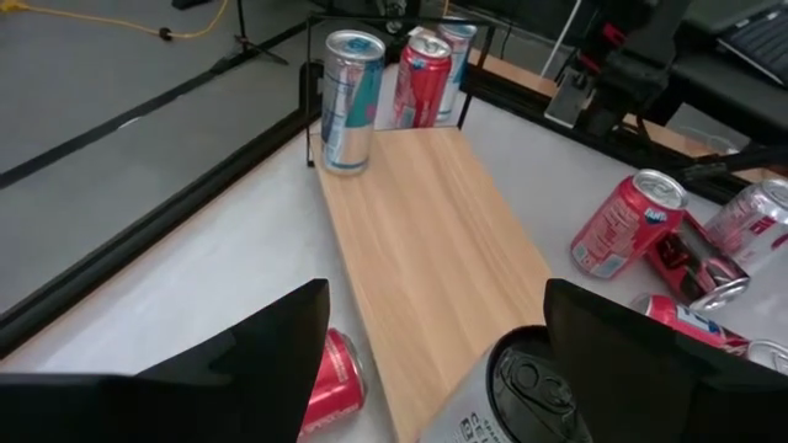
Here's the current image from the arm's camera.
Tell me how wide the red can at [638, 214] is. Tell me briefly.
About 6.2 centimeters.

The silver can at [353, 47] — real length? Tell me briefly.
Estimated 13.9 centimeters.

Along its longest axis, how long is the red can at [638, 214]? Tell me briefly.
12.8 centimeters end to end.

